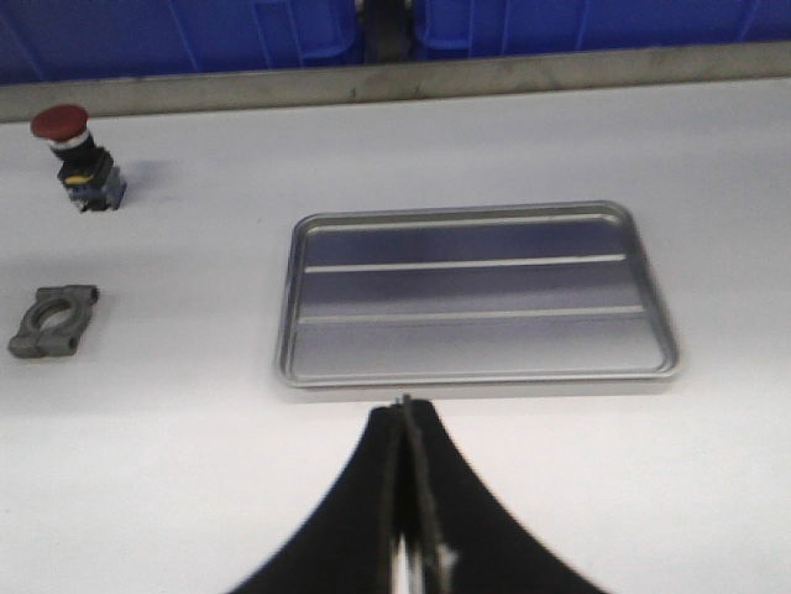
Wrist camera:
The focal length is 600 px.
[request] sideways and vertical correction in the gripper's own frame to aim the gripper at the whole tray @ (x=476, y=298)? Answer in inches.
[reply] Right by 2.0 inches / down by 2.8 inches
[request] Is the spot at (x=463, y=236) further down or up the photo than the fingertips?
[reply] Up
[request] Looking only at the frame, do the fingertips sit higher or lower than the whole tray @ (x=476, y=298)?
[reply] Lower
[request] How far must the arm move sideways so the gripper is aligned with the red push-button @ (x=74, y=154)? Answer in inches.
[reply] Left by 8.8 inches
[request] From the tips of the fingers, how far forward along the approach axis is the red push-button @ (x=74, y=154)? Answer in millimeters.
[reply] About 336 millimeters
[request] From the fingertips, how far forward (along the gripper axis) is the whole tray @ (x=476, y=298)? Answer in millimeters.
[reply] About 254 millimeters
